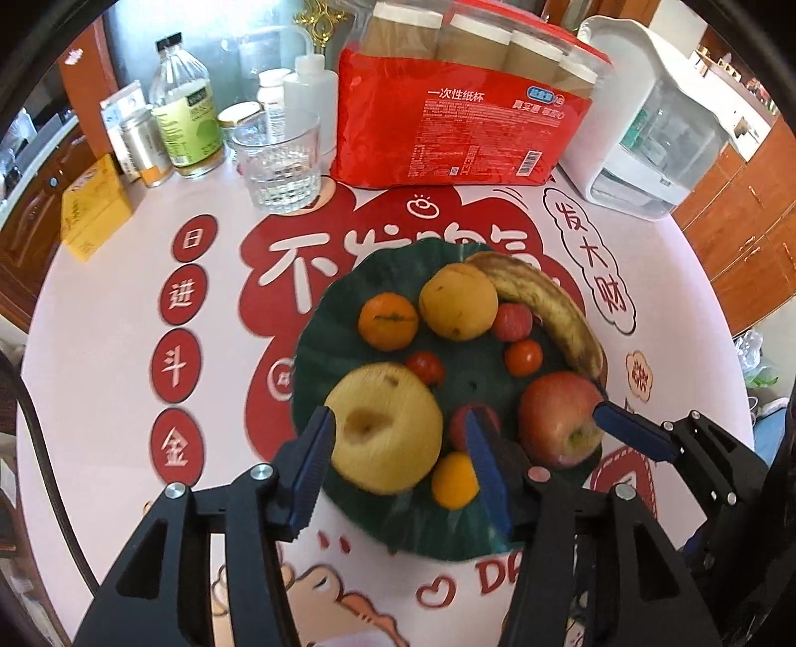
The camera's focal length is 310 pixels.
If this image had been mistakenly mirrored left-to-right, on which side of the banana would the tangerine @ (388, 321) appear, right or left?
right
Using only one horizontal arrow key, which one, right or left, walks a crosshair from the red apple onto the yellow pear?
left
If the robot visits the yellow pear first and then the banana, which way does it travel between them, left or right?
right
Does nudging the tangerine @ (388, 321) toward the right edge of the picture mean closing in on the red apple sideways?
yes
